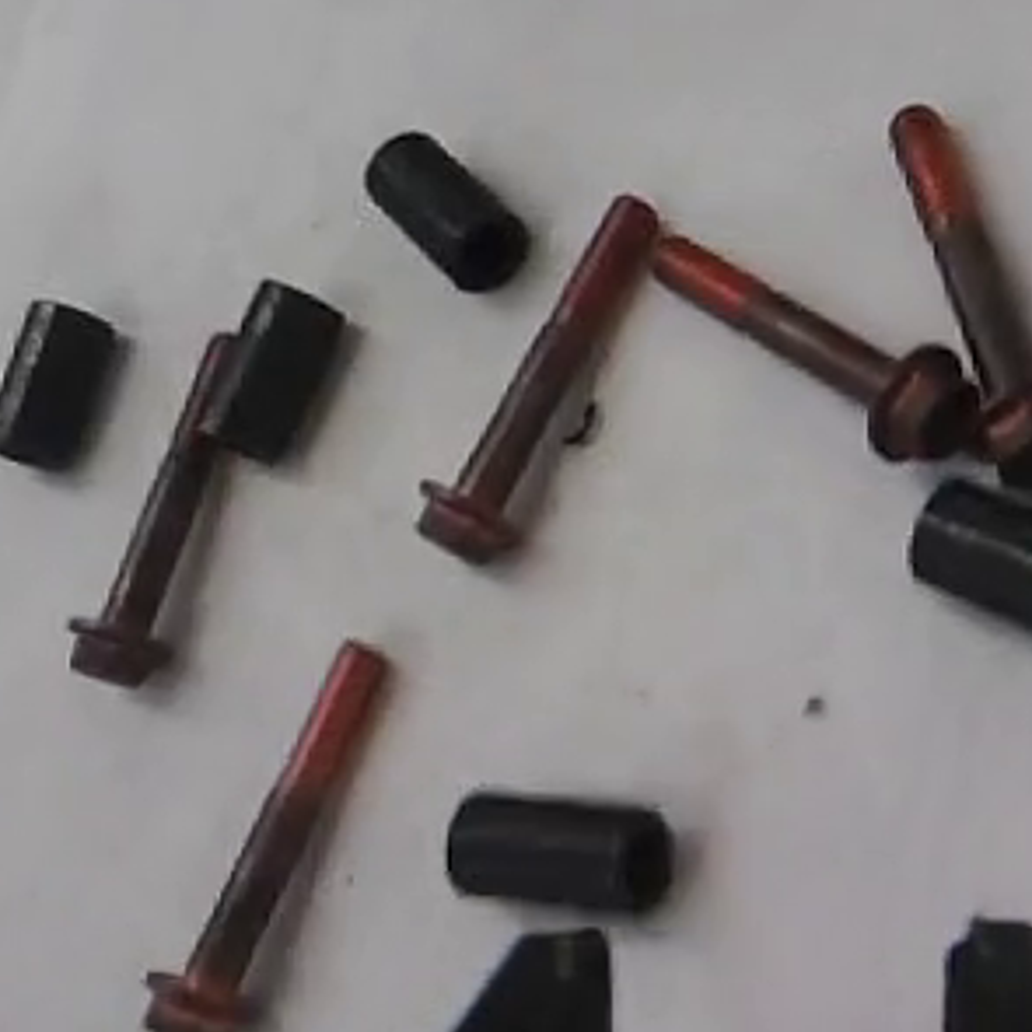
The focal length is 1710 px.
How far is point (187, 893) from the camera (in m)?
0.338
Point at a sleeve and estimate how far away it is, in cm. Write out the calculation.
Pixel: (561, 848)
Endpoints: (446, 839), (672, 865)
Span in pixels = sqrt((672 - 446)^2 + (865 - 839)^2) = 227 px
True span: about 4.0 cm
Distance from the camera = focal length * true span / span in pixels = 1710 * 4.0 / 227 = 30.1 cm
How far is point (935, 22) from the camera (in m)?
0.325
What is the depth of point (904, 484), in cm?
29.7
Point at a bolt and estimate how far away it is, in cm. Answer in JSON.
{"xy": [264, 841], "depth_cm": 32.2}
